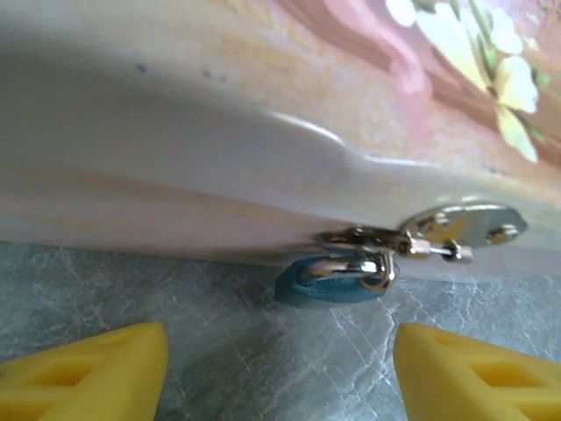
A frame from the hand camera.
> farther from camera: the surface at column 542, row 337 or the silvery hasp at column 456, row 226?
The surface at column 542, row 337.
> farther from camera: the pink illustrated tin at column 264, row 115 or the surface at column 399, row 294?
The surface at column 399, row 294.
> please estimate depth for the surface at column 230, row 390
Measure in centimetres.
I'd estimate 10.2 centimetres.
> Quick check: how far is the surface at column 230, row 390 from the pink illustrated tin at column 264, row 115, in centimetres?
approx 9.5 centimetres
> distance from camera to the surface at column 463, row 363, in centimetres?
I'd say 6.8 centimetres.
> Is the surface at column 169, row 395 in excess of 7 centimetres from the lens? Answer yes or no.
yes
